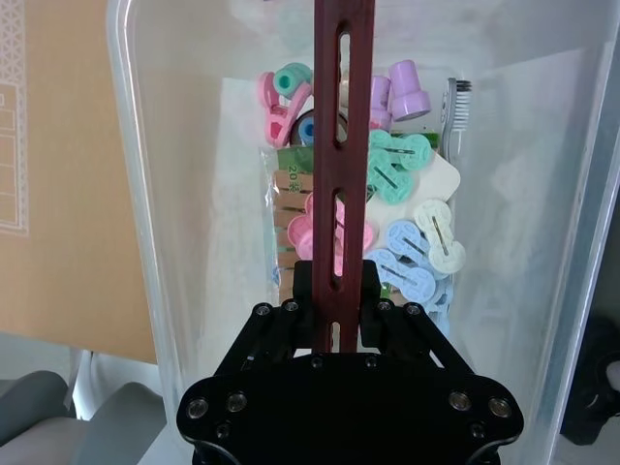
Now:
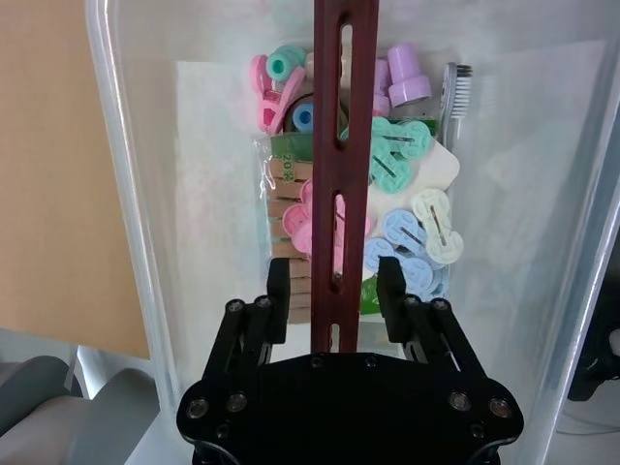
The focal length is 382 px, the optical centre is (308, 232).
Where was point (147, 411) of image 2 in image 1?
[153, 425]
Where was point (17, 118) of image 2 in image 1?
[65, 124]
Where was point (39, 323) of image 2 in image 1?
[51, 328]
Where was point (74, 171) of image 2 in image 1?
[110, 173]
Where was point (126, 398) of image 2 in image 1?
[133, 408]
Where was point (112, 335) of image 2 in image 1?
[126, 339]
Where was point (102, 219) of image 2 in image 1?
[131, 218]
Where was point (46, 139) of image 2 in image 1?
[88, 143]
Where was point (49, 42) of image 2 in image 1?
[106, 58]
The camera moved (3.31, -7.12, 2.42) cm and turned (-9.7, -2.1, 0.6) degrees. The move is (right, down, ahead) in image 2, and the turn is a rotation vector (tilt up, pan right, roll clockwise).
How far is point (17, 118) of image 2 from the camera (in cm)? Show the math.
Match in image 1: (65, 124)
Lens distortion: small
Without the rotation = (65, 124) rotated by (9.7, 2.1, -0.6) degrees = (68, 56)
Parallax in y = 56 - 118 = -62 px
Pixels from centre = 56 - 232 = -176 px
Depth = (focal length * move down - pixels from centre * move ahead) / parallax = (382 * (-7.12) - (-176) * 2.42) / (-62) = (-2719.84 - (-425.92)) / (-62) = -2293.92 / (-62) = 37.0 cm
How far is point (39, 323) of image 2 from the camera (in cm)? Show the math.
Match in image 1: (51, 328)
Lens distortion: small
Without the rotation = (51, 328) rotated by (9.7, 2.1, -0.6) degrees = (78, 262)
Parallax in y = 262 - 323 = -61 px
Pixels from centre = 262 - 232 = 30 px
Depth = (focal length * move down - pixels from centre * move ahead) / parallax = (382 * (-7.12) - 30 * 2.42) / (-61) = (-2719.84 - 72.6) / (-61) = -2792.44 / (-61) = 45.8 cm
